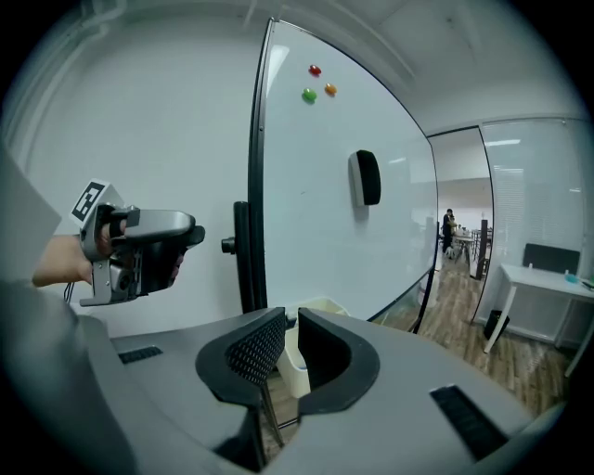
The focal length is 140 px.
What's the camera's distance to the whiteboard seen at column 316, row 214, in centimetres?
22.9 cm
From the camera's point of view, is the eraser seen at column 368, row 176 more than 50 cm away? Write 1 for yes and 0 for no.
0
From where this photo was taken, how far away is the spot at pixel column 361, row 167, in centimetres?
24.6 cm
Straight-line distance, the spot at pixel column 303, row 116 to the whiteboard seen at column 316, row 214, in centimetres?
17.5 cm
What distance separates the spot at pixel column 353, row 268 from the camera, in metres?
0.291 m
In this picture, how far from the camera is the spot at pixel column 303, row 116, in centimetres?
19.8 cm
